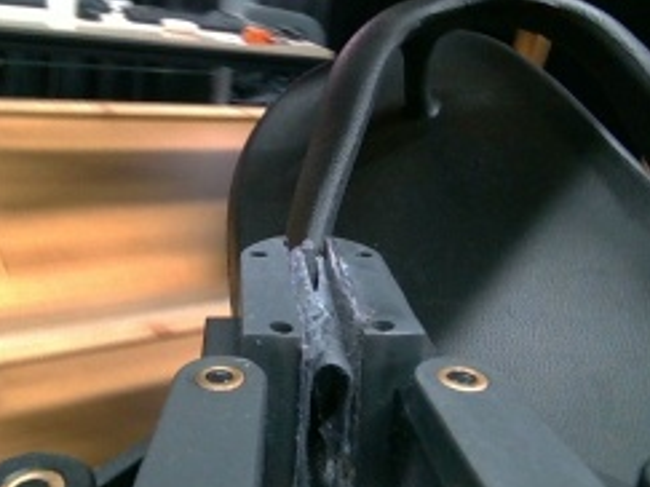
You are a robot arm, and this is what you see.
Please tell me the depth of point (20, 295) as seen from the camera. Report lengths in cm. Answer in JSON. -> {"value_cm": 16.5}
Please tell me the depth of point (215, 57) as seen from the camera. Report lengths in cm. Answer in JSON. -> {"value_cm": 132.0}
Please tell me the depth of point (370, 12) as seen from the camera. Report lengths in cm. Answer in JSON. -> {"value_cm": 146.4}
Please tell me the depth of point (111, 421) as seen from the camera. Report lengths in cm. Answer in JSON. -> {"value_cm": 36.2}
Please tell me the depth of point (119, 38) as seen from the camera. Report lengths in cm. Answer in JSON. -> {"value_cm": 116.4}
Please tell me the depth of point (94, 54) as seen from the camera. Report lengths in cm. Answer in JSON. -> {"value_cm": 113.9}
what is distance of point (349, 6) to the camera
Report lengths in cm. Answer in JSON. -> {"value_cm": 145.2}
